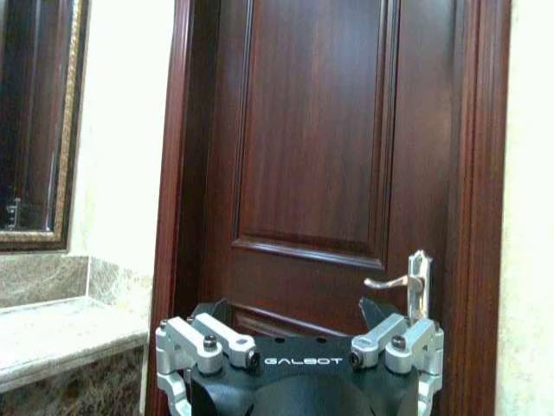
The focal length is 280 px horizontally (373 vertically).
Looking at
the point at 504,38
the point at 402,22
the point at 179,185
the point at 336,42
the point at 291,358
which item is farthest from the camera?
the point at 179,185

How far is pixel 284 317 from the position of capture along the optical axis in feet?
2.422

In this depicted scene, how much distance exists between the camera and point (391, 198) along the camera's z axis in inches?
24.43

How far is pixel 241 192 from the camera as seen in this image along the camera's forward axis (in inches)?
32.62

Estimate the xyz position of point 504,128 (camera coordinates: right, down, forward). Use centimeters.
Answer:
(35.2, -9.8, 43.7)

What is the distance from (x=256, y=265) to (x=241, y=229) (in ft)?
0.307

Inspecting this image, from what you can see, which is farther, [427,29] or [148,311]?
[148,311]

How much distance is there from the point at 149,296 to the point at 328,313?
53.1 cm

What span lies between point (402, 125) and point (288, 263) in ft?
1.208

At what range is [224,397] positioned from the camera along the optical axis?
109mm

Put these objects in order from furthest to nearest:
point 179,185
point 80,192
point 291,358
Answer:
point 80,192, point 179,185, point 291,358

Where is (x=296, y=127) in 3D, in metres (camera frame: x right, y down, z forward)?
(0.045, -0.169, 0.752)

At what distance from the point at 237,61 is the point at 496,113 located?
678mm

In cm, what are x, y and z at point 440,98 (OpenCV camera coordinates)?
(33.4, -17.7, 58.0)

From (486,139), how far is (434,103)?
0.533 feet

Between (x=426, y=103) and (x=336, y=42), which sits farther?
(x=336, y=42)

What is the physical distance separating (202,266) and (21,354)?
435mm

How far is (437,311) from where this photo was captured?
55.5cm

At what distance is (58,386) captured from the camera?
2.119ft

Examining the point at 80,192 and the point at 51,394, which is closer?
the point at 51,394

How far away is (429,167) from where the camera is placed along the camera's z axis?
0.585m

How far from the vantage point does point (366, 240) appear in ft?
2.110

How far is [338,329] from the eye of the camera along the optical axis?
66.0 centimetres
